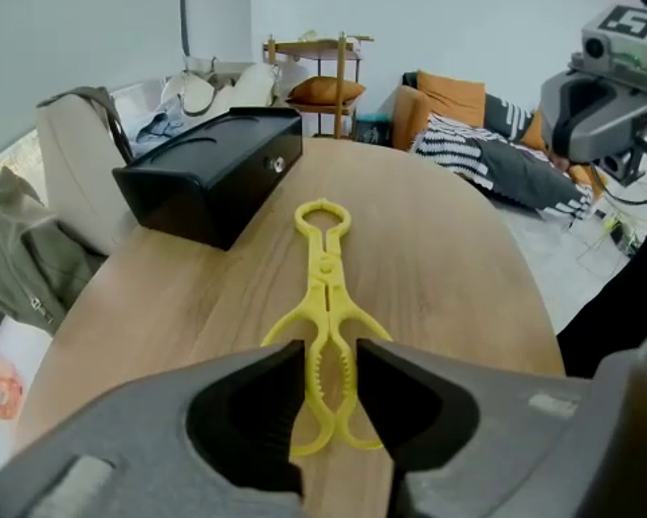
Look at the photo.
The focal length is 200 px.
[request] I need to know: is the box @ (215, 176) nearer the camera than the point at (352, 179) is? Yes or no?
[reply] Yes
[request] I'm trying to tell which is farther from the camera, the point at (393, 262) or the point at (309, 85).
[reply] The point at (309, 85)
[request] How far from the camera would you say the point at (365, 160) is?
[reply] Approximately 13.6 inches
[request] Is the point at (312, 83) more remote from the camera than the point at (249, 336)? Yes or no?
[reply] Yes
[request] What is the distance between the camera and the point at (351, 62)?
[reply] Approximately 35.3 inches
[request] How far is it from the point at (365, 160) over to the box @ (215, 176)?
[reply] Approximately 11.0 inches
